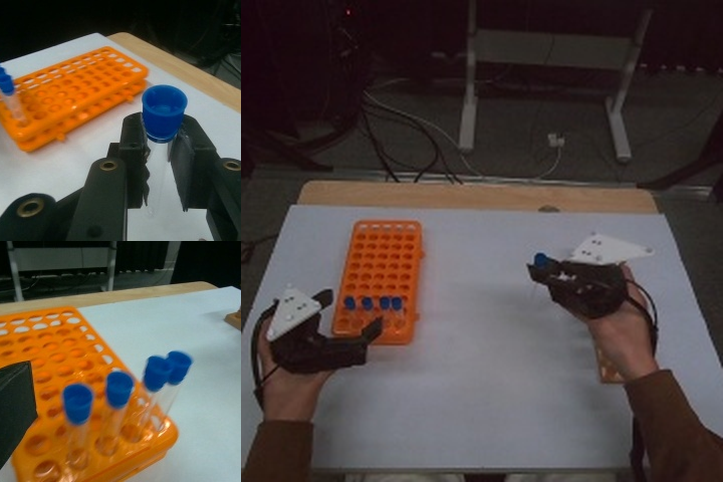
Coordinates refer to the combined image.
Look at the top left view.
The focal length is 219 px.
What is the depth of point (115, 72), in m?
0.374
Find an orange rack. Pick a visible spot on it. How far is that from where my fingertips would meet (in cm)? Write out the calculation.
Where the fingertips would meet: pixel (153, 136), depth ~ 11.2 cm
Orange rack: pixel (75, 87), depth ~ 34.5 cm
Ahead = object depth - fingertip depth = 34.5 - 11.2 = 23.3 cm
Right of the fingertips ~ -10.4 cm
Down from the fingertips ~ -6.0 cm
Total distance = sqrt(ahead**2 + right**2 + down**2) = sqrt(23.3**2 + (-10.4)**2 + (-6.0)**2) = 26.2 cm
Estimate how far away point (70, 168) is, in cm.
29.2
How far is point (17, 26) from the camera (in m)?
0.960
